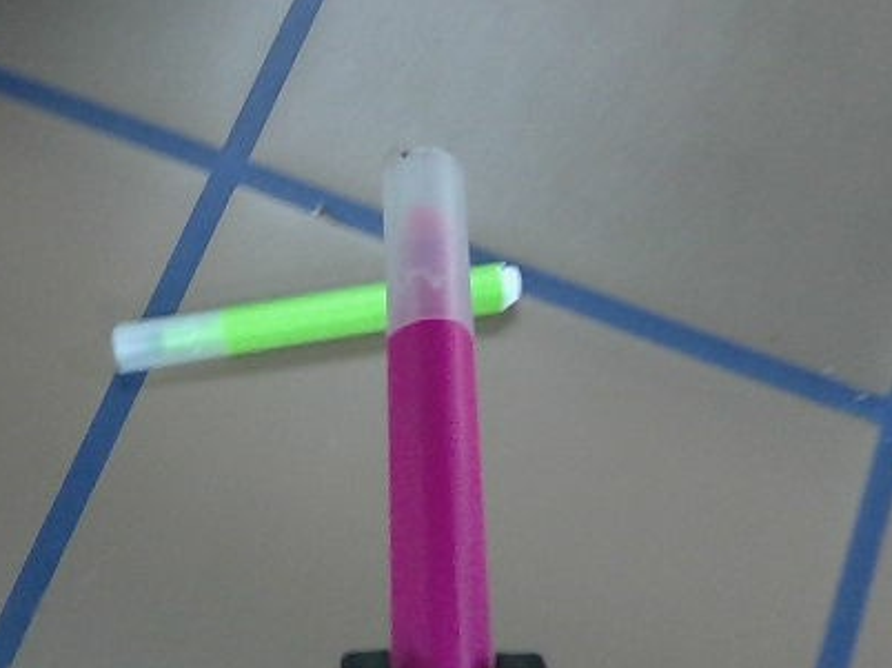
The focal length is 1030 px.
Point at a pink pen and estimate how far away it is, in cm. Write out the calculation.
Pixel: (442, 660)
Edge pixels: (390, 518), (481, 514)
Size in the image = sqrt((481 - 390)^2 + (518 - 514)^2) = 91 px
Physical size ≈ 1.4 cm
Distance from the camera = focal length * physical size / size in the image = 1030 * 1.4 / 91 = 15.8 cm
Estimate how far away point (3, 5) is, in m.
0.408
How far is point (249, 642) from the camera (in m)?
0.343
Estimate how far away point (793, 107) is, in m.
0.391
